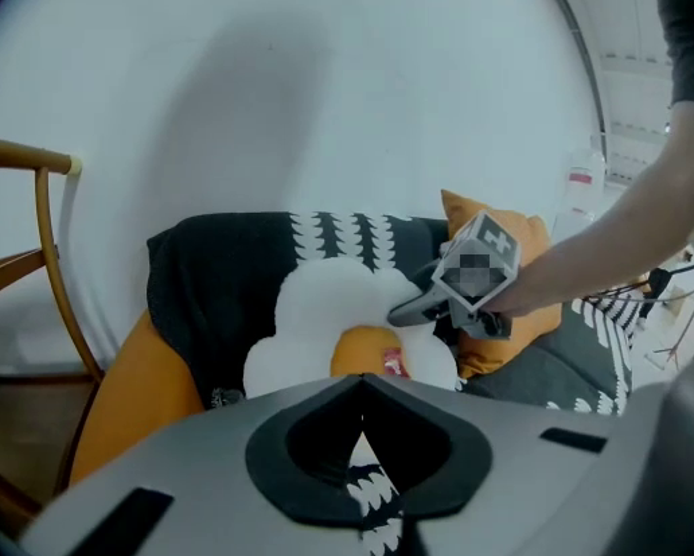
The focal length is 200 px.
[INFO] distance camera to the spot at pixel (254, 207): 310 millimetres
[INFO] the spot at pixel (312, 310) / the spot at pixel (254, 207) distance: 196 millimetres
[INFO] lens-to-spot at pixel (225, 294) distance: 256 millimetres
